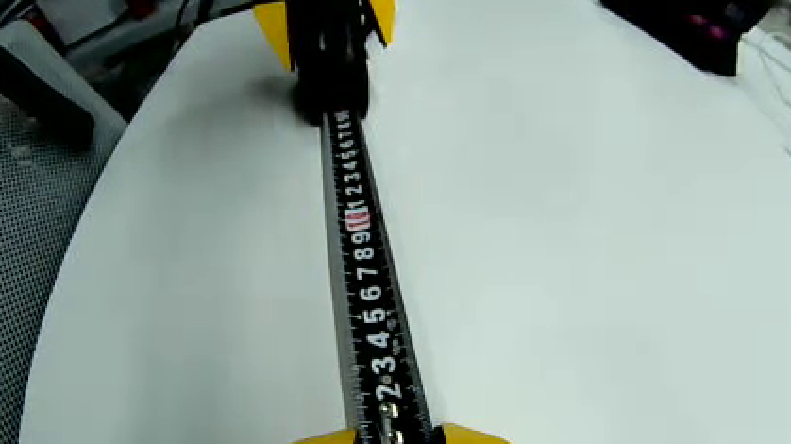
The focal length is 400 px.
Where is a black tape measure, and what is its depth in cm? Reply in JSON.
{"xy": [387, 393], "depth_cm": 12.6}
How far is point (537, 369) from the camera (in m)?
0.136
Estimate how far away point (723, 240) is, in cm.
16.6
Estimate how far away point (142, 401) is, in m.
0.132
